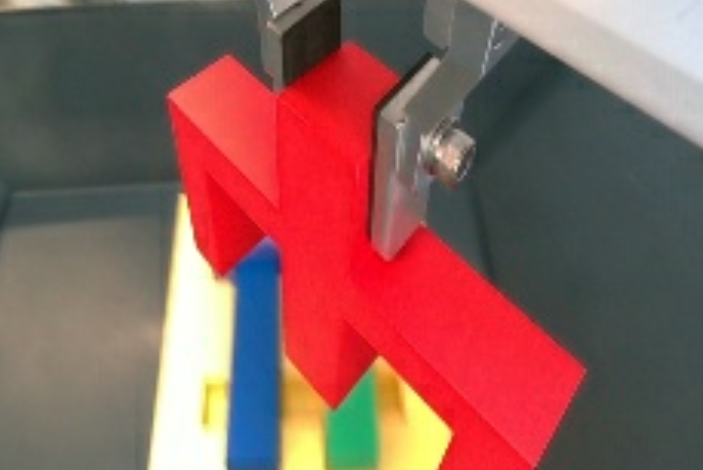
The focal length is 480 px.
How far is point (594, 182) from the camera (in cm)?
41.8
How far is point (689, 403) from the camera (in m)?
0.323
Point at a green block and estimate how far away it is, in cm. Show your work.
Location: (351, 428)
Edge pixels: (326, 422), (376, 422)
Size in the image = 376 - 326 = 50 px
Real size ≈ 3.5 cm
Depth = focal length * real size / size in the image = 480 * 3.5 / 50 = 33.6 cm
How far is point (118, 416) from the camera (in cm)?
43.1
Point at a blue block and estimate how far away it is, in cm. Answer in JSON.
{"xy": [253, 413], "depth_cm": 34.6}
